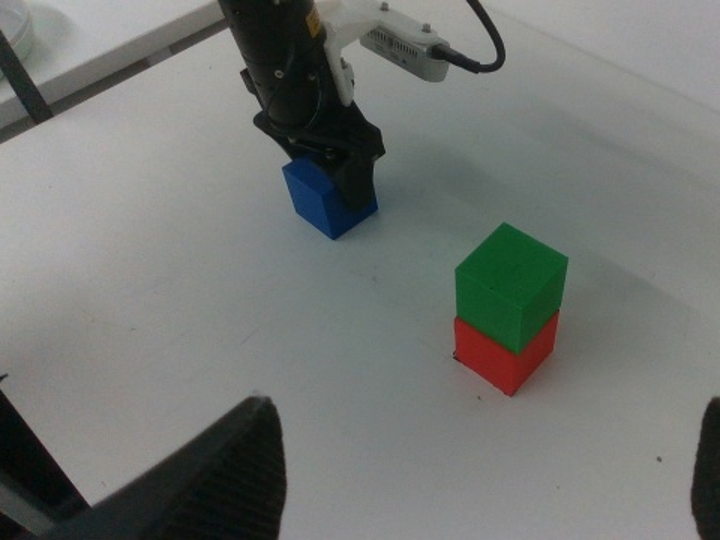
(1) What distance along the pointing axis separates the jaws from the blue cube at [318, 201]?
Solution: Approx. 0.413 m
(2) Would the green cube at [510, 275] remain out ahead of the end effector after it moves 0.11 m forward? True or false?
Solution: True
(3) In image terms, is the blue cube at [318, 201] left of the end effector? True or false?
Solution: True
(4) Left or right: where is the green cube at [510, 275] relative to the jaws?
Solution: Right
